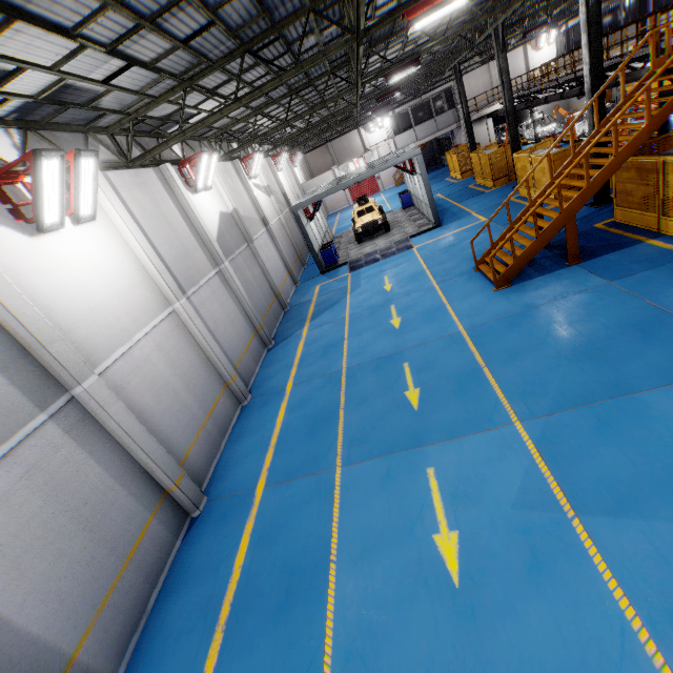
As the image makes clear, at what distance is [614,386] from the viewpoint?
6555 mm

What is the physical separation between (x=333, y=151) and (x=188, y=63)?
38.7 metres

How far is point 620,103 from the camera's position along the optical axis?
10492mm

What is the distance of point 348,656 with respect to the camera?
4699 millimetres

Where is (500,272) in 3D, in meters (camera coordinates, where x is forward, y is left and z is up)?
(12.35, -6.00, 2.34)

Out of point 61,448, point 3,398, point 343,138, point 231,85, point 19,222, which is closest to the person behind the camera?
point 3,398

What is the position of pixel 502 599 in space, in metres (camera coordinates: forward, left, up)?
(4.54, -2.24, -3.56)

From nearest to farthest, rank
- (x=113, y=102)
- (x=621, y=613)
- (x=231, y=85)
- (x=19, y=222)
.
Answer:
(x=621, y=613) < (x=19, y=222) < (x=113, y=102) < (x=231, y=85)

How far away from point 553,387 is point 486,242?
10.1m

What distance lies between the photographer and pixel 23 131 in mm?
7430

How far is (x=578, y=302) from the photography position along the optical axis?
9.12m

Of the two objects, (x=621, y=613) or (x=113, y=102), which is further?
(x=113, y=102)

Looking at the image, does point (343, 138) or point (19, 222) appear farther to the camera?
point (343, 138)

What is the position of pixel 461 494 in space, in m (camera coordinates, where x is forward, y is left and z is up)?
(5.98, -2.22, -2.81)

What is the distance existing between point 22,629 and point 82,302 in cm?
565

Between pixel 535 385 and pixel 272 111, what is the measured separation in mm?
18580

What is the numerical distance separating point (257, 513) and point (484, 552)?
4.72 m

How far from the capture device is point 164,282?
977cm

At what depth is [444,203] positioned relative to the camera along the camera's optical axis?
81.8 feet

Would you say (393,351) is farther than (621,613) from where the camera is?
Yes

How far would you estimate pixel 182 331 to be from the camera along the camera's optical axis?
1012 cm

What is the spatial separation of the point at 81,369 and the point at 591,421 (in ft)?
31.9

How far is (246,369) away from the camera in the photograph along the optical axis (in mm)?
12883
